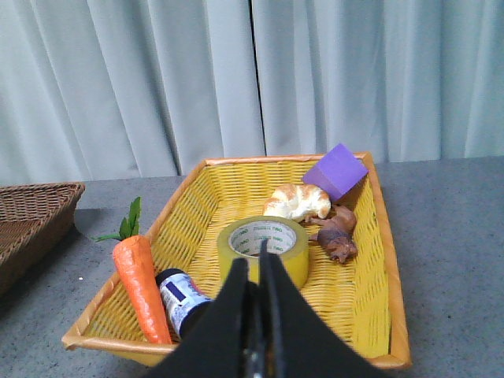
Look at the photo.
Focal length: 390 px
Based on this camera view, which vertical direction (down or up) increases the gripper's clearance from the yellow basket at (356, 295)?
up
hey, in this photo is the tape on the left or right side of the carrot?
right
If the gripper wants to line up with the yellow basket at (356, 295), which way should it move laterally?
right
